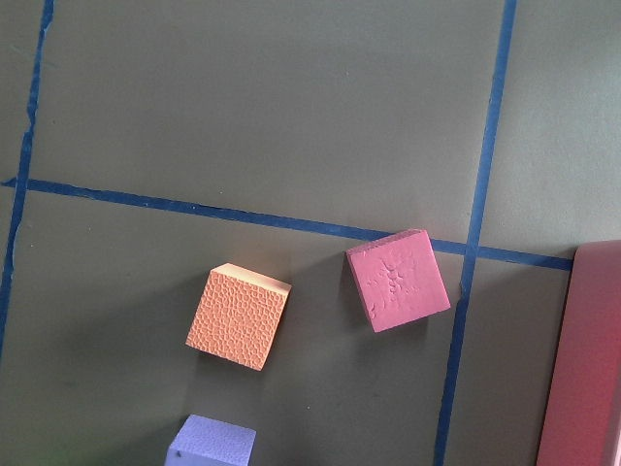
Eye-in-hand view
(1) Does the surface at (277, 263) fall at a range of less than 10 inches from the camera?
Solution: nope
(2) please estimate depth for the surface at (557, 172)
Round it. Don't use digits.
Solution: fifteen inches
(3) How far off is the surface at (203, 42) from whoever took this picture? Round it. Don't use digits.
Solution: fifteen inches
